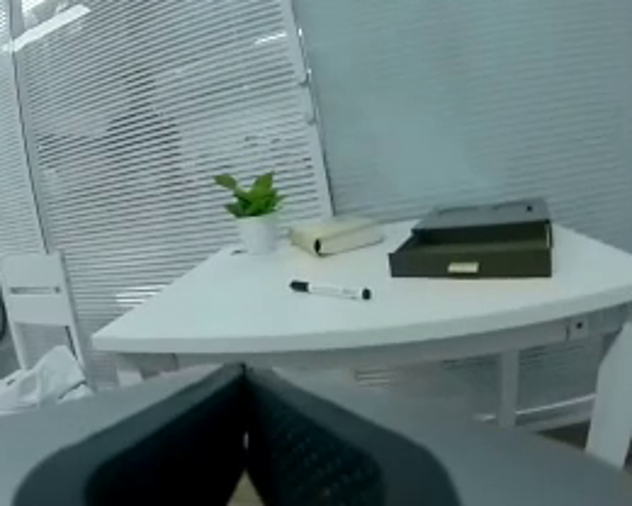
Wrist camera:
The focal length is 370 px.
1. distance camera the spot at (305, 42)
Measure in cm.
It's about 89.7 cm away.
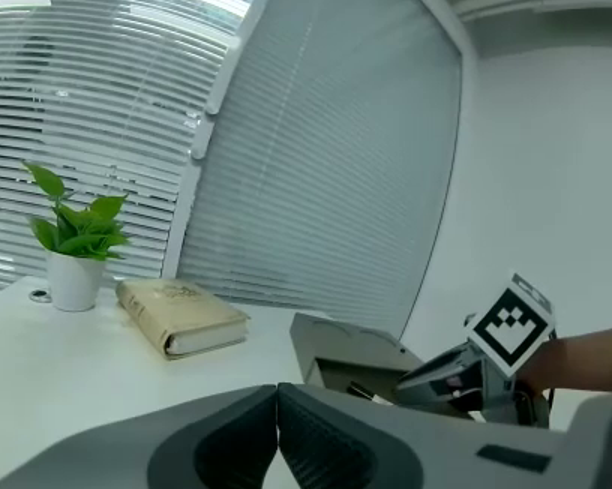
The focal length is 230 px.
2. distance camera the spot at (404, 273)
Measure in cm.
It's about 96.9 cm away.
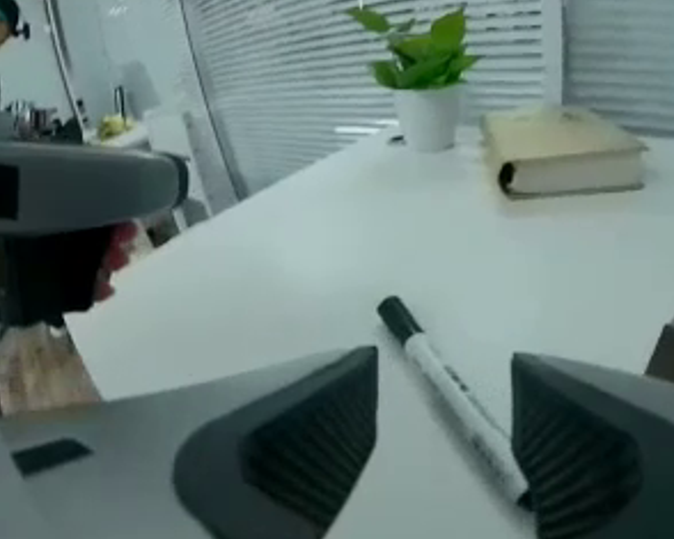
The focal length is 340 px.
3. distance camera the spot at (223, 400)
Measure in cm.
It's about 8.5 cm away.
